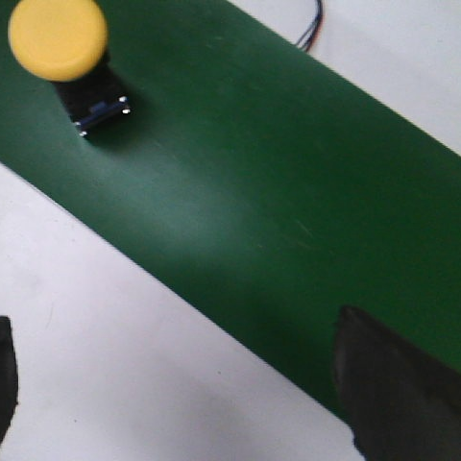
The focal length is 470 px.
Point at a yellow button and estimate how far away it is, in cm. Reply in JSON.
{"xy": [56, 36], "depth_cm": 16.1}
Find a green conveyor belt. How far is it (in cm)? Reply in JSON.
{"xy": [263, 186], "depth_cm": 25.2}
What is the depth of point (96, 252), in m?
0.317
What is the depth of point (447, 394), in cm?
7.6
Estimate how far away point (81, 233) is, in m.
0.318
